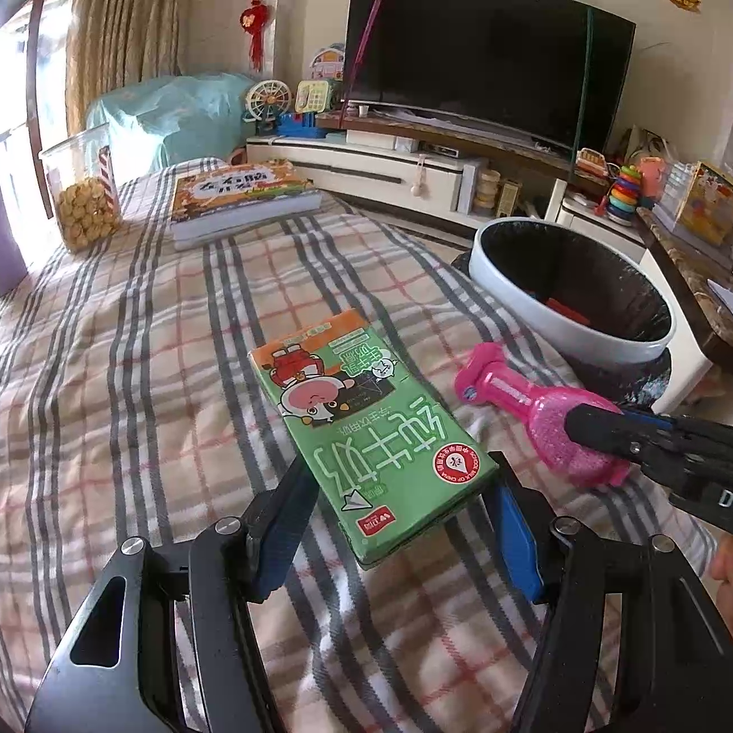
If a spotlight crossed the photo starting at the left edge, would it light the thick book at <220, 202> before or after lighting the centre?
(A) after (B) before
B
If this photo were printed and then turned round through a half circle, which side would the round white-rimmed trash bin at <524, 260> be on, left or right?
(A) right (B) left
B
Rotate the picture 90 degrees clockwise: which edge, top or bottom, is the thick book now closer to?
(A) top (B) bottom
A
